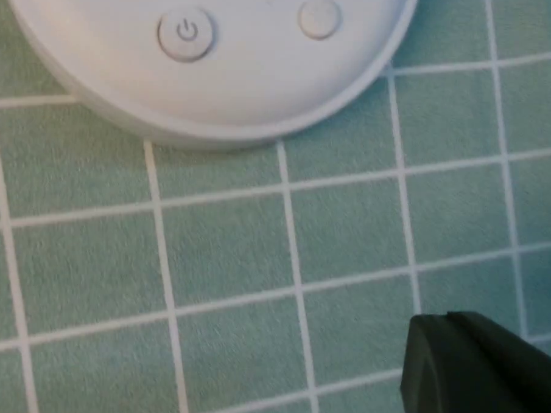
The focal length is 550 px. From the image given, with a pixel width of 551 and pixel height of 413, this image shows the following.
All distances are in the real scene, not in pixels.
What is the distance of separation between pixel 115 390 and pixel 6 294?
0.150 feet

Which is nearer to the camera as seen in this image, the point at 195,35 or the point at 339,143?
the point at 195,35

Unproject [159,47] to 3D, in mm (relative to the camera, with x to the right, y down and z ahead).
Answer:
(-31, -43, 146)

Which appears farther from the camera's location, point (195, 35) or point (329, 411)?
point (329, 411)

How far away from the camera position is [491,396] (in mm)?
92

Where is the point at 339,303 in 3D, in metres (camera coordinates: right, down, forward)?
(0.023, 0.036, 0.202)

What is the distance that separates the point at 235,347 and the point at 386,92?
107 millimetres

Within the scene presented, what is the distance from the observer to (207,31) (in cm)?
14.8

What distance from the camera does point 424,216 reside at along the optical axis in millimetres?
213

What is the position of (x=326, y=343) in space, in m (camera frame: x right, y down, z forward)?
(0.018, 0.050, 0.200)

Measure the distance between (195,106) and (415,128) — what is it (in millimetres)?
95

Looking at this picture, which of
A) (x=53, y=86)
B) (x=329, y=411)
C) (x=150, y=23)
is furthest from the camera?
(x=329, y=411)

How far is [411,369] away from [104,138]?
0.116 m

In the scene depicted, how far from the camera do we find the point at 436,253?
0.707ft

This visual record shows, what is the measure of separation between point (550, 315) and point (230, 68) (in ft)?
0.557

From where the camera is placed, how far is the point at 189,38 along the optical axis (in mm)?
147

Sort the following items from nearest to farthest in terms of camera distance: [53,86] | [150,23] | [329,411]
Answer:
[150,23]
[53,86]
[329,411]

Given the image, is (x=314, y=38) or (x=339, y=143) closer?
(x=314, y=38)

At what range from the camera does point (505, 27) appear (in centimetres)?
22.2

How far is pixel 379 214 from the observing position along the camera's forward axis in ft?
0.679

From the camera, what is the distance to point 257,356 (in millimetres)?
191

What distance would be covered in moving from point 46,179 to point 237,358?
0.285ft

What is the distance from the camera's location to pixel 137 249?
178 millimetres
